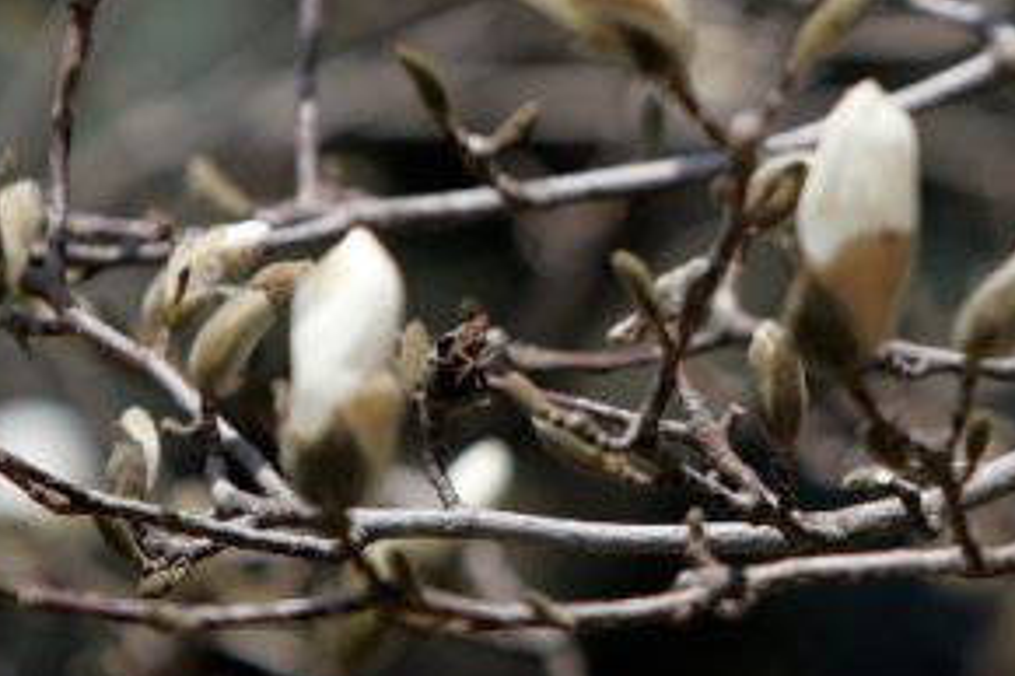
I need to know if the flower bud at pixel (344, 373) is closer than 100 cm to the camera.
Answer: Yep
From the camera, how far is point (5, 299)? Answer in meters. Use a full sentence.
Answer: From where the picture was taken, point (5, 299) is about 0.673 m away.
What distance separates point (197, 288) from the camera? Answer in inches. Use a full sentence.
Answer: Point (197, 288) appears at a camera distance of 27.4 in.
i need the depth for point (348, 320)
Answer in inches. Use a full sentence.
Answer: The estimated depth of point (348, 320) from the camera is 24.5 in.
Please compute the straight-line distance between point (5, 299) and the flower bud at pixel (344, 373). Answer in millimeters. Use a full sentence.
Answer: As the crow flies, point (5, 299) to the flower bud at pixel (344, 373) is 82 mm.
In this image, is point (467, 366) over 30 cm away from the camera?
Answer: Yep
